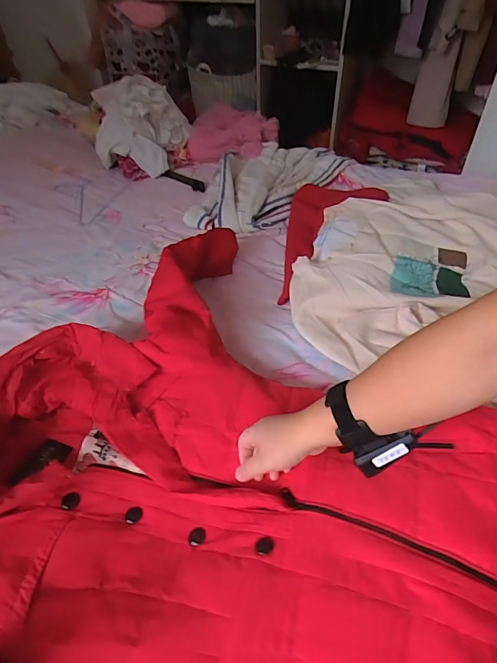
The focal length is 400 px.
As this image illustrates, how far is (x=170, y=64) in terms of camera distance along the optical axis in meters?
1.861

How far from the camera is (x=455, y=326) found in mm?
321

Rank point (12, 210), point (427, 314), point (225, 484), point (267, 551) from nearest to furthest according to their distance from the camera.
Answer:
point (267, 551) < point (225, 484) < point (427, 314) < point (12, 210)

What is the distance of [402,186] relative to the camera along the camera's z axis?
1.091 m

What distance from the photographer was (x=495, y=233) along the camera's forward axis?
2.930ft

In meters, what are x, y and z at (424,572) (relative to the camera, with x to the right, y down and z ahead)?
(0.187, 0.257, 0.423)

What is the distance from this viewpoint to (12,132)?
1.371 metres

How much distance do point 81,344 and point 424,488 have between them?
552 mm

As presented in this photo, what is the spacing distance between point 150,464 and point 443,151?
2.239 m

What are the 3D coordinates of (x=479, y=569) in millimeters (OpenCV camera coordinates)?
(255, 263, 439)

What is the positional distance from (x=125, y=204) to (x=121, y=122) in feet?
0.756

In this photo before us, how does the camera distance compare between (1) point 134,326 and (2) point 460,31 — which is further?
(2) point 460,31

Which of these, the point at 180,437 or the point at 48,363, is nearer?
the point at 180,437

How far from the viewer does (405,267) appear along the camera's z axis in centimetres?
81.7

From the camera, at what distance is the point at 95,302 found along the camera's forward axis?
0.824 m

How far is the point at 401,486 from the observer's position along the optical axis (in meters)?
0.485

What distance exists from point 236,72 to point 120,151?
90.2cm

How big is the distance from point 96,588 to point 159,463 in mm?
149

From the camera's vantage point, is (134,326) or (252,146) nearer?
(134,326)

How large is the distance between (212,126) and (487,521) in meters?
1.259

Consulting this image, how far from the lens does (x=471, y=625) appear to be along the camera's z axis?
0.398 metres

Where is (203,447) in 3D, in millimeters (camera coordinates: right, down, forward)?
(-63, 161, 551)

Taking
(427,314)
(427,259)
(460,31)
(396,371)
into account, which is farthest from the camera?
(460,31)
